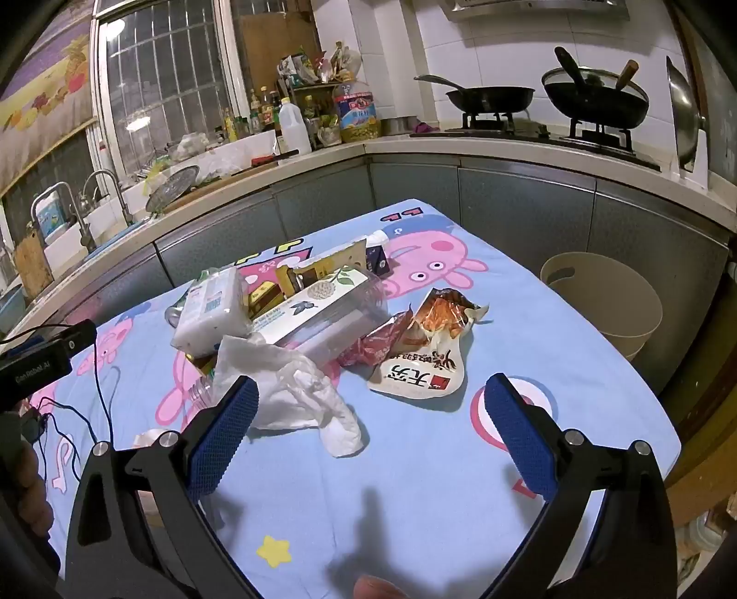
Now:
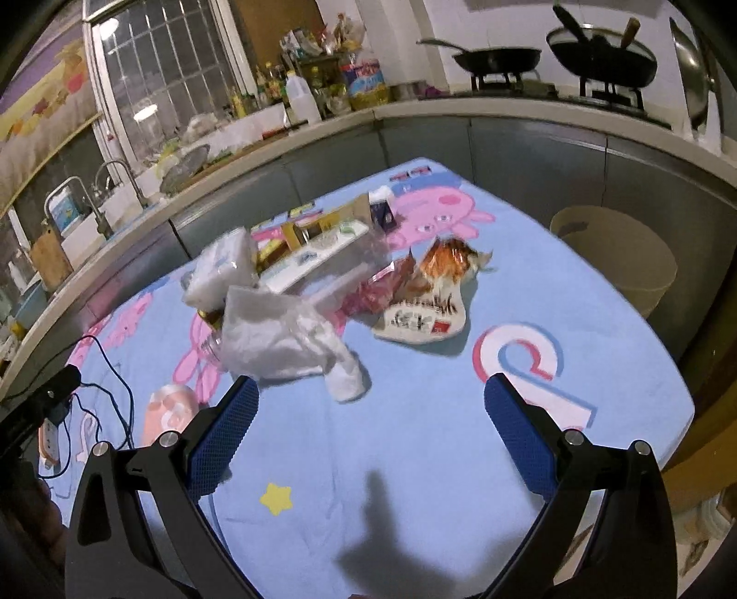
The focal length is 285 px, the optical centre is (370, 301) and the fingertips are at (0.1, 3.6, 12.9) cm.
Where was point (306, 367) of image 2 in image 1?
[301, 420]
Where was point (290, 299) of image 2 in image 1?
[287, 352]
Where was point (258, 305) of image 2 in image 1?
[253, 357]
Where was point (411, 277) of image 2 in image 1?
[407, 329]
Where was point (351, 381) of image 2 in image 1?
[349, 437]
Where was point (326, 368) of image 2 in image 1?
[322, 422]
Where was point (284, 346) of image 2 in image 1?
[279, 399]
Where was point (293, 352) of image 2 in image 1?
[288, 406]
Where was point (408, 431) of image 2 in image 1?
[408, 486]
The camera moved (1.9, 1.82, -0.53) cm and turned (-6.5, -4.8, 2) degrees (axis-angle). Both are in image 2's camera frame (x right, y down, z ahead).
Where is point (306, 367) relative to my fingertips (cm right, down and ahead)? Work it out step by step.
In image 1: (301, 420)
Lens distortion: too large to triangulate
Estimated depth ≈ 23.2 cm
Right of the camera ≈ -5.4 cm
Down from the camera ≈ 5.6 cm
Offset = (right, down, depth) - fingertips = (-5.4, 5.6, 23.2) - (0.1, 3.6, 12.9) = (-5.5, 2.0, 10.3) cm
Between the fingers? no
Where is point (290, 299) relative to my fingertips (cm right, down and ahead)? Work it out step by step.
In image 1: (287, 352)
Lens distortion: small
Without the rotation = (287, 352) rotated by (6.5, 4.8, -2) degrees = (315, 321)
Parallax in x = 315 - 290 = 25 px
Pixels from centre = 315 - 370 = -55 px
Depth = (focal length × move right - pixels from centre × move ahead) / parallax = (285 × 1.9 - (-55) × (-0.53)) / 25 = (541.5 - 29.15) / 25 = 512.35 / 25 = 20.5 cm
Right of the camera ≈ -6.0 cm
Down from the camera ≈ -0.1 cm
Offset = (right, down, depth) - fingertips = (-6.0, -0.1, 20.5) - (0.1, 3.6, 12.9) = (-6.1, -3.7, 7.6) cm
Between the fingers? no
